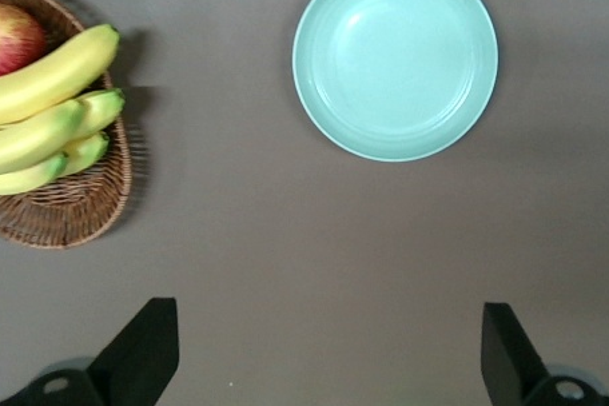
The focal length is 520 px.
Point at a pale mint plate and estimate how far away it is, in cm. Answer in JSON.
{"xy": [395, 50], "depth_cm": 51.7}
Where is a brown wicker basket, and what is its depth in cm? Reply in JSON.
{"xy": [72, 210], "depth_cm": 56.9}
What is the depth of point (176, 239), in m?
0.585
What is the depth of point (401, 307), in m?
0.597
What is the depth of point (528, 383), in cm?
11.4
